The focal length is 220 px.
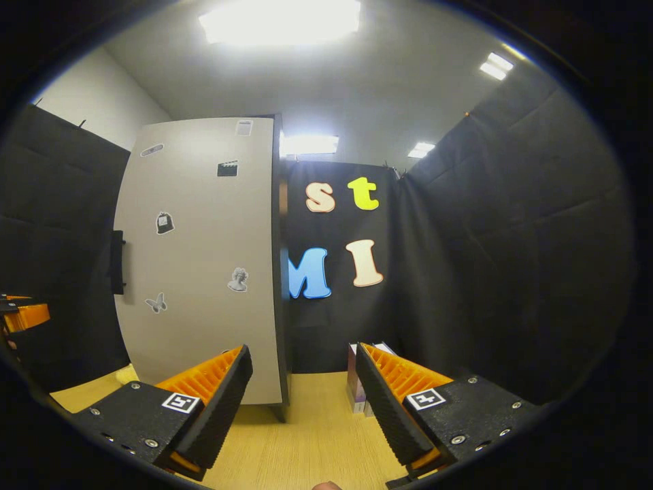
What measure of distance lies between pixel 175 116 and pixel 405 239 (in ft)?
9.43

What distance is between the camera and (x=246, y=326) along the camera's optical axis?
377 millimetres

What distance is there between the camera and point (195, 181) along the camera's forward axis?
37.8cm

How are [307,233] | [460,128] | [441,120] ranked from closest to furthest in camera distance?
1. [460,128]
2. [307,233]
3. [441,120]

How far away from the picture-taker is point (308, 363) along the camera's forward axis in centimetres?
95.5

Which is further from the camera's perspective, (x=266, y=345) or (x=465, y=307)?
(x=465, y=307)

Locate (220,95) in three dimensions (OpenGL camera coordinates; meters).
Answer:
(-1.071, 1.876, -1.615)

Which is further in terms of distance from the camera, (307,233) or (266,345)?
(307,233)

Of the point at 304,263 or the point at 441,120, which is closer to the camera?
the point at 304,263

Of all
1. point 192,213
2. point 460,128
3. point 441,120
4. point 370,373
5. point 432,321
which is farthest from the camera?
point 441,120

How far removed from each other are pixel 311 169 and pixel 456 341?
1350 mm

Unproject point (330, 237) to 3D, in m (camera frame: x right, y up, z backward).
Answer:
(0.025, 0.044, -1.188)

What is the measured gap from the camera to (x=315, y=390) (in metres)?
0.60

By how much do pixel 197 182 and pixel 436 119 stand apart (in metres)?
2.95

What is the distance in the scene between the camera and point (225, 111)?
189.1 centimetres

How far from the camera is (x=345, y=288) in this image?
110.5 cm

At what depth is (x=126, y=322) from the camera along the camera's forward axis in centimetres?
29.9

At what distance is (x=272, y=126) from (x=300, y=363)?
3.736 ft

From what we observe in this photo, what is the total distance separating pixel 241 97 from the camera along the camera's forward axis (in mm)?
1728

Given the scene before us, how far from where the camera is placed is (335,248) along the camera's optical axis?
1.17 m

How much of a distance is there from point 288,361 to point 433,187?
1.09 meters

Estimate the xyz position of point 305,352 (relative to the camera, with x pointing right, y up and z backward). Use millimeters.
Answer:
(-94, -621, -973)

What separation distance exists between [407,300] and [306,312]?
0.53 metres
